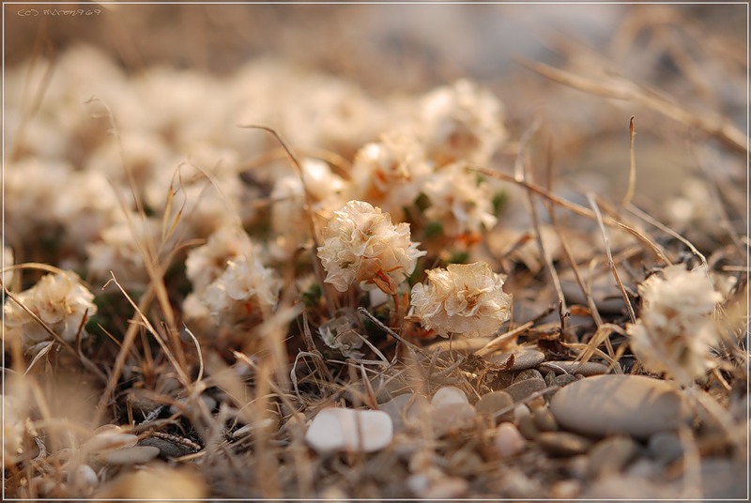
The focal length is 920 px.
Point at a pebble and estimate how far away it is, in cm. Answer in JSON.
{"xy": [620, 405], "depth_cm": 14.8}
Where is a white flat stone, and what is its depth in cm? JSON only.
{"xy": [349, 431], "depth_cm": 15.1}
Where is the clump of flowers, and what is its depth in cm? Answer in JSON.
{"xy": [676, 323], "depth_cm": 14.6}
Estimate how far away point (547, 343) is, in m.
0.184
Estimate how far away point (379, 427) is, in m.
0.152
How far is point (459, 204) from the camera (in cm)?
20.2
